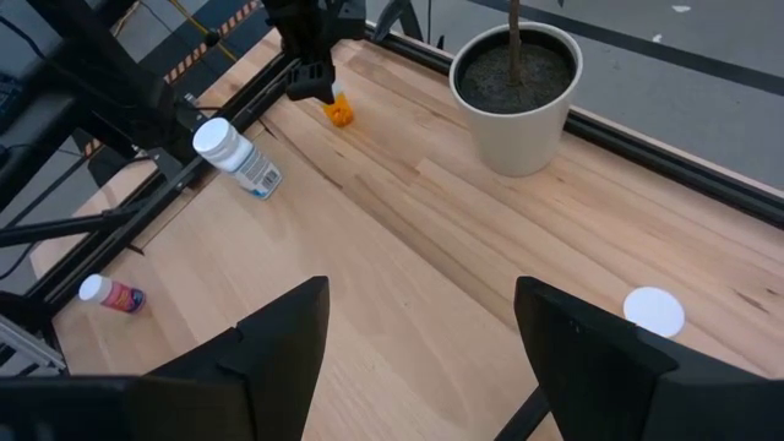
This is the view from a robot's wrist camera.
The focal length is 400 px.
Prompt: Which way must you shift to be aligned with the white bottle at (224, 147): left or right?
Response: left

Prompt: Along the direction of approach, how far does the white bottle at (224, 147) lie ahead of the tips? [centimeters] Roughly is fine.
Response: 27 centimeters

